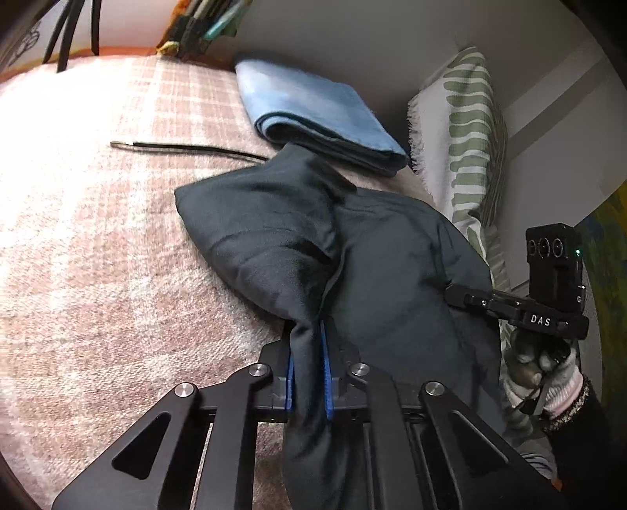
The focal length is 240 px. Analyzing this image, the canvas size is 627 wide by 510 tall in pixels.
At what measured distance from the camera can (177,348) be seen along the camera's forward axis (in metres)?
0.091

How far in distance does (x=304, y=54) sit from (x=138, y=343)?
496 mm

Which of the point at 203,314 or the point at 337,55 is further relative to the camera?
the point at 337,55

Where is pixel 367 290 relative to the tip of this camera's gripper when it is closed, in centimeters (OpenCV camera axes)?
(4.0, -1.1, 2.4)

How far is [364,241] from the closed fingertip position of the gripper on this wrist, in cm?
7.8

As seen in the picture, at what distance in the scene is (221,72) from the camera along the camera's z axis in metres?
0.252

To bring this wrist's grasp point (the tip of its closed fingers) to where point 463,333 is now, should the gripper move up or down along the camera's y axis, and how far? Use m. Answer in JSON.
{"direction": "down", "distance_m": 0.033}

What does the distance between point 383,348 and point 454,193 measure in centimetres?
49.0

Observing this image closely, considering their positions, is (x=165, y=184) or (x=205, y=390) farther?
(x=165, y=184)

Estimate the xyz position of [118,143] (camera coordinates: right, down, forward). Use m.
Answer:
(-0.136, -0.079, 0.118)

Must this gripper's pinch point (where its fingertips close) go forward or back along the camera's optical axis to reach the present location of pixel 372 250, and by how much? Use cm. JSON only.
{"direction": "forward", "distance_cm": 4.5}

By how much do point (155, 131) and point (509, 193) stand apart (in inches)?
55.26

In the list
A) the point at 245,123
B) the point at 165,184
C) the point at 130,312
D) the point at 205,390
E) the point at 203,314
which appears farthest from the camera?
the point at 245,123

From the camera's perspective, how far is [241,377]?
69mm

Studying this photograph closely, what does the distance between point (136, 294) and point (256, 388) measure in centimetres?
7.2

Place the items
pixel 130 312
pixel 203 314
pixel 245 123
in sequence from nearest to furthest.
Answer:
pixel 130 312, pixel 203 314, pixel 245 123

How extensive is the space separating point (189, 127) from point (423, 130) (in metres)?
0.519

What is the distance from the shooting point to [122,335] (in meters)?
0.078

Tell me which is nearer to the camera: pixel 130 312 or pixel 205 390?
pixel 205 390

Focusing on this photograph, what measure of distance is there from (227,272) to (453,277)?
7.50 inches

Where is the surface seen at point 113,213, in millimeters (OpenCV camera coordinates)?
(-109, -23, 101)

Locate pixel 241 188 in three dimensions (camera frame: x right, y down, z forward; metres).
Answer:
(-0.040, -0.039, 0.135)

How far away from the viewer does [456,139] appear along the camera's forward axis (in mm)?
453

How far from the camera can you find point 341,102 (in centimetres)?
33.5

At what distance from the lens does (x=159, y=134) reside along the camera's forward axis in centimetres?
14.5

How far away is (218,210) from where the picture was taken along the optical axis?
11.8 cm

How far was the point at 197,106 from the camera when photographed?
0.187 meters
